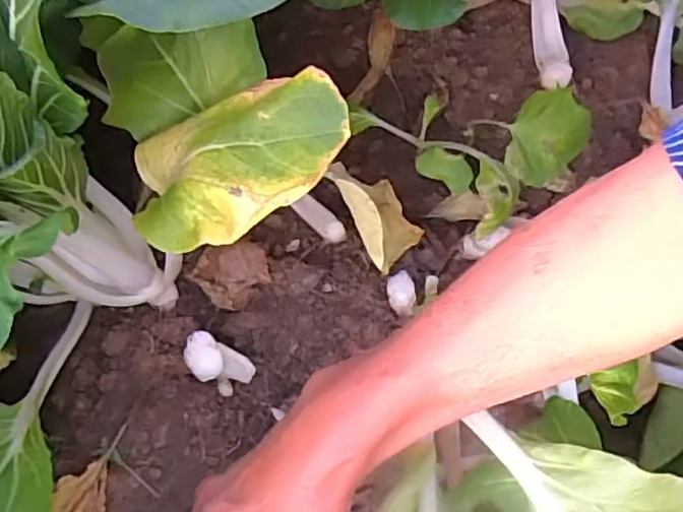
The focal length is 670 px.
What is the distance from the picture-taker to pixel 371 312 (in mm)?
427

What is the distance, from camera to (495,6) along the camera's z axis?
19.95 inches

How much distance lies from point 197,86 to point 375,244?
0.144 m

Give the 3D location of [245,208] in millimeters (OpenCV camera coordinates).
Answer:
(-44, -22, 309)

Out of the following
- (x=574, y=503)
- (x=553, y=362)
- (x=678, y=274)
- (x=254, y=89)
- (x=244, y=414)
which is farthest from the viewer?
(x=244, y=414)

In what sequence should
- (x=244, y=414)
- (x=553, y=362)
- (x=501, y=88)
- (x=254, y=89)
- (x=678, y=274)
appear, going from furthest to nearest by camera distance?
(x=501, y=88)
(x=244, y=414)
(x=254, y=89)
(x=553, y=362)
(x=678, y=274)

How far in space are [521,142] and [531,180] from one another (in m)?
0.023

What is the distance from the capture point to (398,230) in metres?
0.441

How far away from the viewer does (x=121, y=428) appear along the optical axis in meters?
0.396

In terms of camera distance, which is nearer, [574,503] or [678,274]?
[678,274]

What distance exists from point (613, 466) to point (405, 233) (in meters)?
0.204

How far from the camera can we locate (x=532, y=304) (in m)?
0.238

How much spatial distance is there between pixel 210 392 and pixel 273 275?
8.3 centimetres

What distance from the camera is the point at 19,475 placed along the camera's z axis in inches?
12.39

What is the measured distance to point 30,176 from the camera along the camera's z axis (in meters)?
0.267

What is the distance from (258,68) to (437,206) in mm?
184

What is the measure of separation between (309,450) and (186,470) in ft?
0.484

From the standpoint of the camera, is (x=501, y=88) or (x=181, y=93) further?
(x=501, y=88)

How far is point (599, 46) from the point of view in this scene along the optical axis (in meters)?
0.505

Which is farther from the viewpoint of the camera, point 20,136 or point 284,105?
point 284,105

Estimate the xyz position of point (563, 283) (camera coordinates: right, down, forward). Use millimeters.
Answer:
(77, 10, 232)

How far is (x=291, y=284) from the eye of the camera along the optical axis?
42.8cm

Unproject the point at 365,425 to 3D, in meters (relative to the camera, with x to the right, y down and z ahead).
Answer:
(0.010, 0.068, 0.268)
